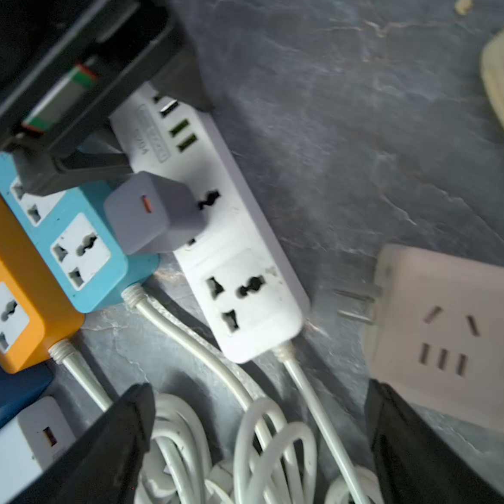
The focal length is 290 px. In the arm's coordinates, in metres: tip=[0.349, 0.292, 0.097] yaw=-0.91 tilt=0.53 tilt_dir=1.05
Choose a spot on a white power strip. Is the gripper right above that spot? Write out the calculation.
White power strip: pixel (244, 273)
Where the gripper would land: (279, 349)
Gap right in the image ≈ -0.018 m
Gap up in the image ≈ 0.036 m
Image right, in the arm's axes = (cos(yaw), sin(yaw)) = (cos(-0.91), sin(-0.91)) = (0.614, -0.790)
Image up, in the arm's axes = (-sin(yaw), cos(yaw)) = (0.790, 0.614)
Move = gap right × image right + gap up × image up = -0.018 × (0.614, -0.790) + 0.036 × (0.790, 0.614) = (0.017, 0.036) m
Goal = tip + move = (0.349, 0.292) + (0.017, 0.036) = (0.366, 0.328) m
Distance to move = √(0.017² + 0.036²) = 0.040 m
Lined up (within 0.02 m)? 0.040 ≥ 0.02, so no
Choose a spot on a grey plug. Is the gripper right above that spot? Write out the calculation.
Grey plug: pixel (153, 215)
Where the gripper would land: (279, 349)
Gap right in the image ≈ -0.051 m
Gap up in the image ≈ 0.061 m
Image right, in the arm's axes = (cos(yaw), sin(yaw)) = (cos(-0.91), sin(-0.91)) = (0.614, -0.790)
Image up, in the arm's axes = (-sin(yaw), cos(yaw)) = (0.790, 0.614)
Move = gap right × image right + gap up × image up = -0.051 × (0.614, -0.790) + 0.061 × (0.790, 0.614) = (0.017, 0.078) m
Goal = tip + move = (0.349, 0.292) + (0.017, 0.078) = (0.366, 0.370) m
Distance to move = √(0.017² + 0.078²) = 0.080 m
Lined up (within 0.02 m)? 0.080 ≥ 0.02, so no
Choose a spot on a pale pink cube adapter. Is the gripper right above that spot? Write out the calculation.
Pale pink cube adapter: pixel (468, 336)
Where the gripper would land: (279, 349)
Gap right in the image ≈ 0.074 m
Gap up in the image ≈ 0.019 m
Image right, in the arm's axes = (cos(yaw), sin(yaw)) = (cos(-0.91), sin(-0.91)) = (0.614, -0.790)
Image up, in the arm's axes = (-sin(yaw), cos(yaw)) = (0.790, 0.614)
Move = gap right × image right + gap up × image up = 0.074 × (0.614, -0.790) + 0.019 × (0.790, 0.614) = (0.060, -0.047) m
Goal = tip + move = (0.349, 0.292) + (0.060, -0.047) = (0.409, 0.245) m
Distance to move = √(0.060² + (-0.047)²) = 0.076 m
Lined up (within 0.02 m)? 0.076 ≥ 0.02, so no
